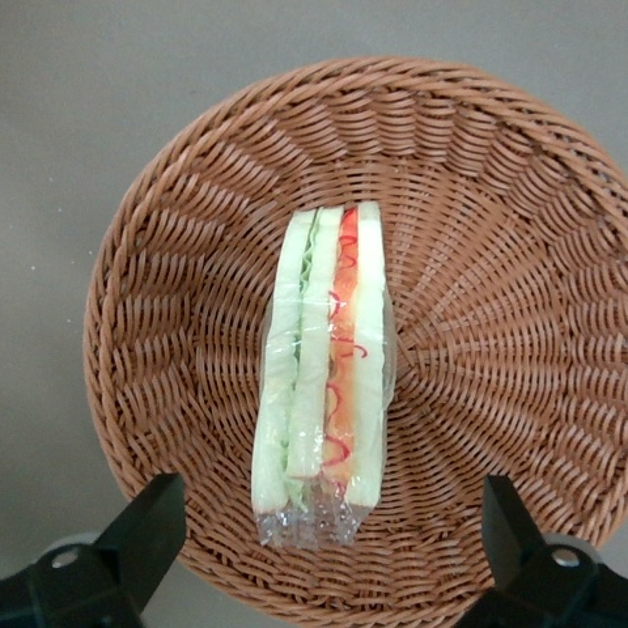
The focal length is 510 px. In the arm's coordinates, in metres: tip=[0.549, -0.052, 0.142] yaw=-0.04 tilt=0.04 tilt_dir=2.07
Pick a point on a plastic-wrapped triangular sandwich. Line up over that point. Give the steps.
Plastic-wrapped triangular sandwich: at (322, 368)
Spot straight below the gripper: (342, 457)
Error right in the picture ≈ -0.009 m
Error up in the picture ≈ 0.028 m
Picture right, in the arm's axes = (cos(yaw), sin(yaw)) = (cos(-0.04), sin(-0.04)) = (0.999, -0.040)
Picture up, in the arm's axes = (-sin(yaw), cos(yaw)) = (0.040, 0.999)
Move = error right × picture right + error up × picture up = -0.009 × (0.999, -0.040) + 0.028 × (0.040, 0.999) = (-0.008, 0.028) m
Target = tip + move = (0.549, -0.052) + (-0.008, 0.028) = (0.541, -0.024) m
Length of the move = √((-0.008)² + 0.028²) = 0.029 m
Lined up already (within 0.02 m)? 0.029 ≥ 0.02, so no
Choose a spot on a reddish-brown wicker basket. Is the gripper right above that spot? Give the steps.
Reddish-brown wicker basket: at (568, 262)
Spot straight below the gripper: (342, 457)
Error right in the picture ≈ 0.115 m
Error up in the picture ≈ 0.068 m
Picture right, in the arm's axes = (cos(yaw), sin(yaw)) = (cos(-0.04), sin(-0.04)) = (0.999, -0.040)
Picture up, in the arm's axes = (-sin(yaw), cos(yaw)) = (0.040, 0.999)
Move = error right × picture right + error up × picture up = 0.115 × (0.999, -0.040) + 0.068 × (0.040, 0.999) = (0.118, 0.063) m
Target = tip + move = (0.549, -0.052) + (0.118, 0.063) = (0.667, 0.011) m
Length of the move = √(0.118² + 0.063²) = 0.134 m
Lined up (within 0.02 m)? 0.134 ≥ 0.02, so no
